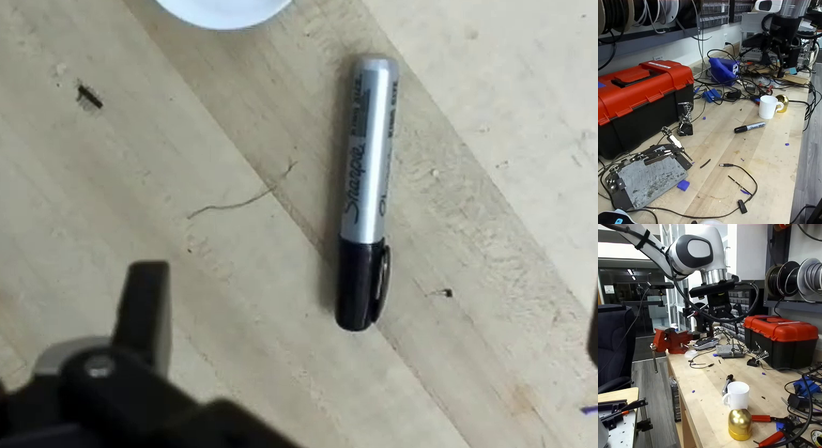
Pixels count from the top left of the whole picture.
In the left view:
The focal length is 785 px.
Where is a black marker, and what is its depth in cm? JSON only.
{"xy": [367, 181], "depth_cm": 37.4}
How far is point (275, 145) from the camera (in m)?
0.40
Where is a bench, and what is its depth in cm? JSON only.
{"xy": [553, 165], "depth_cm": 37.9}
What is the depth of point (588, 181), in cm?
37.8
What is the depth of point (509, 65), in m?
0.37
